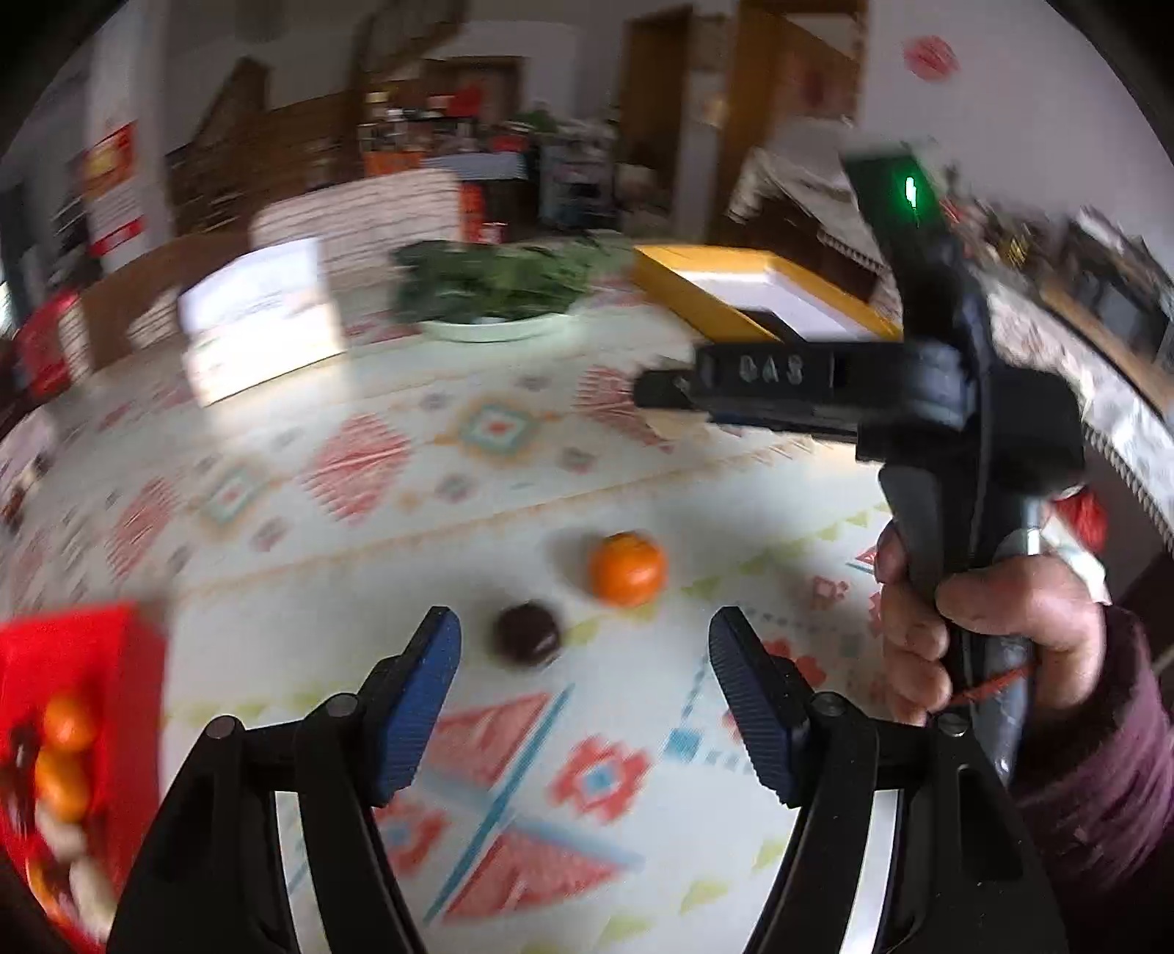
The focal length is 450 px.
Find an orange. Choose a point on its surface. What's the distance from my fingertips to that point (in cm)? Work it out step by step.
Where the fingertips would meet: pixel (584, 612), depth ≈ 13.1 cm
Orange: pixel (629, 568), depth ≈ 18.0 cm
Forward = object depth - fingertip depth = 18.0 - 13.1 = 4.9 cm
Right of the fingertips ≈ 1.8 cm
Down from the fingertips ≈ -0.5 cm
Distance = √(forward² + right² + down²) = √(4.9² + 1.8² + (-0.5)²) = 5.2 cm
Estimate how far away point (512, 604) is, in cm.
19.3
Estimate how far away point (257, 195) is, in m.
2.129
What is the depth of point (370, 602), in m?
0.186
